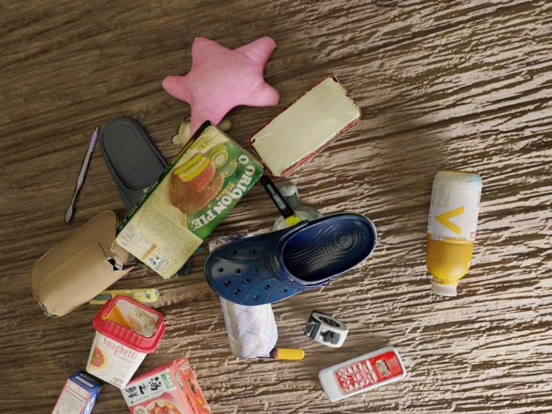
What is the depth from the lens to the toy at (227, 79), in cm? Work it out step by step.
Opposite edges: (164, 89), (276, 89)
True size across the line of sight ≈ 18.2 cm
Apparent size = 276 - 164 = 112 px
Focal length ≈ 610 px
Depth = focal length * true size / apparent size = 610 * 18.2 / 112 = 99.1 cm
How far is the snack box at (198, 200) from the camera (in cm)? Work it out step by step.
Opposite edges: (237, 144), (139, 261)
True size across the line of sight ≈ 24.3 cm
Apparent size = sqrt((237 - 139)^2 + (261 - 144)^2) = 153 px
Depth = focal length * true size / apparent size = 610 * 24.3 / 153 = 96.9 cm
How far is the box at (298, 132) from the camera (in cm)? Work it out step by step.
Opposite edges: (261, 161), (348, 93)
True size across the line of sight ≈ 17.5 cm
Apparent size = sqrt((348 - 261)^2 + (161 - 93)^2) = 110 px
Depth = focal length * true size / apparent size = 610 * 17.5 / 110 = 97.0 cm
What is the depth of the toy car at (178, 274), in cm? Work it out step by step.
Opposite edges: (133, 261), (192, 261)
True size across the line of sight ≈ 10.4 cm
Apparent size = 192 - 133 = 59 px
Depth = focal length * true size / apparent size = 610 * 10.4 / 59 = 107.5 cm
